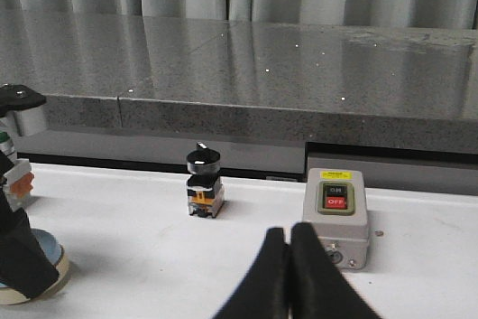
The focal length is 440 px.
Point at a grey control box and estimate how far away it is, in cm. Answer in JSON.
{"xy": [335, 200], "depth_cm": 40.3}
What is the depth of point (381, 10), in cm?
109.4
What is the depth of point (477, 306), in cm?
35.9
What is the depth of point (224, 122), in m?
0.51
